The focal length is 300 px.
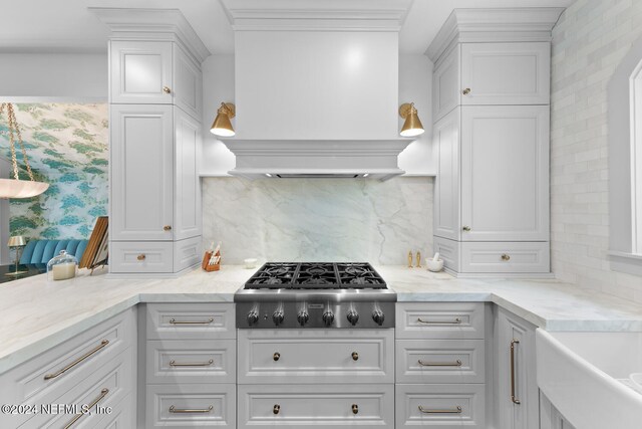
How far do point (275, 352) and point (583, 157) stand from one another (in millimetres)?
2039

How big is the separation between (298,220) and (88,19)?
190 centimetres

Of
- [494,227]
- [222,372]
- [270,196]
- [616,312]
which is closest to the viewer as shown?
[616,312]

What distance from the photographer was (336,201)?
2408mm

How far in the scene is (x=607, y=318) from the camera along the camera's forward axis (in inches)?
49.4

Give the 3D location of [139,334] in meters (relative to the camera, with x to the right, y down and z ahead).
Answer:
(-0.99, 0.65, 1.65)

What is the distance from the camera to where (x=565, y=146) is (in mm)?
1828

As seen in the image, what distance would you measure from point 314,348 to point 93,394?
40.3 inches

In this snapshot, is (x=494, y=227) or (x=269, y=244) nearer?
(x=494, y=227)

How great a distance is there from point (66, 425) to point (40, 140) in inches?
143

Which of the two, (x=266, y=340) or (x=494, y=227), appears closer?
(x=266, y=340)

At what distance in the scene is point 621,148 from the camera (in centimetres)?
148

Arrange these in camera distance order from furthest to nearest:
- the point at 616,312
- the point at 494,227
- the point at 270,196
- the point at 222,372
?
1. the point at 270,196
2. the point at 494,227
3. the point at 222,372
4. the point at 616,312

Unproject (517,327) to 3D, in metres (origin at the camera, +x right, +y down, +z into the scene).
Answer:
(0.95, 0.55, 1.47)

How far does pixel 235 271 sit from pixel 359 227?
101 cm

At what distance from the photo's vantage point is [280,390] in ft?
5.40

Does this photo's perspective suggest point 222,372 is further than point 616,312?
Yes

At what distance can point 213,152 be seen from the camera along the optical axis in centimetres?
237

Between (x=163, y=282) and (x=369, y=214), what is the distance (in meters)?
1.52

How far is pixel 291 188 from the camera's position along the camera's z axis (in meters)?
2.40

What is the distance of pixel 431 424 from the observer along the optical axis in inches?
65.2

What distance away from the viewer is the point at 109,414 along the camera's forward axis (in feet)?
4.73

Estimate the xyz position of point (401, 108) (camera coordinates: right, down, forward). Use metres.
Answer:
(0.63, -0.82, 2.34)
